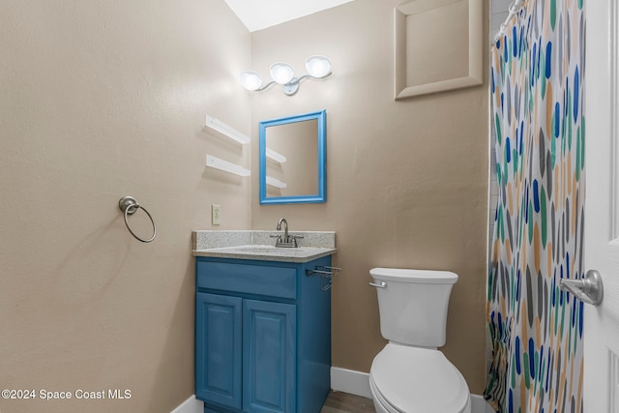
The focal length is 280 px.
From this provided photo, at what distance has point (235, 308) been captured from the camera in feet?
4.59

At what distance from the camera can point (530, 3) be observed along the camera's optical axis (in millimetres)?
1060

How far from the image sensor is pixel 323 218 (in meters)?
1.81

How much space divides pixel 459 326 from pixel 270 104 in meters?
1.82

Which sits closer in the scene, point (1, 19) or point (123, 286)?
point (1, 19)

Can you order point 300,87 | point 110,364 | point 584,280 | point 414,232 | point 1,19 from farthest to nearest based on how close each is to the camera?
point 300,87
point 414,232
point 110,364
point 1,19
point 584,280

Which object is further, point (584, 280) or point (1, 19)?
point (1, 19)

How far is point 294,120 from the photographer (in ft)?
6.17

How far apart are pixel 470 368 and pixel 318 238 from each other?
3.55 ft

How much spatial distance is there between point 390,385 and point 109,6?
1.87m

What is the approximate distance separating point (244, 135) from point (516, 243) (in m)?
1.64

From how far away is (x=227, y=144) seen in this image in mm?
1793

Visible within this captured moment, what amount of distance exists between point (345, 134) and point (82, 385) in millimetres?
1707

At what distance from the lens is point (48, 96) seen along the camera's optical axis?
0.92 m

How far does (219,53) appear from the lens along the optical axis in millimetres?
1725

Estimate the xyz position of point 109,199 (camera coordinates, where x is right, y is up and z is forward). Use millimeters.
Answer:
(-794, 27, 1102)

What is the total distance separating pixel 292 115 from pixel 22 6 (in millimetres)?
1295

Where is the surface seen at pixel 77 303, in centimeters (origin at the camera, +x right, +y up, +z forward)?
(-83, -35, 99)

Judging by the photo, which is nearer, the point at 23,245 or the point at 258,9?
the point at 23,245

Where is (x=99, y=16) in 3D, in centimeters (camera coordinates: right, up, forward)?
(-81, 73, 107)

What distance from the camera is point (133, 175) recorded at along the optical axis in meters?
1.20

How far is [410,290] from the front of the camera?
1.40 meters

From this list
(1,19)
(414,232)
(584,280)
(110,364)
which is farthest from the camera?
(414,232)
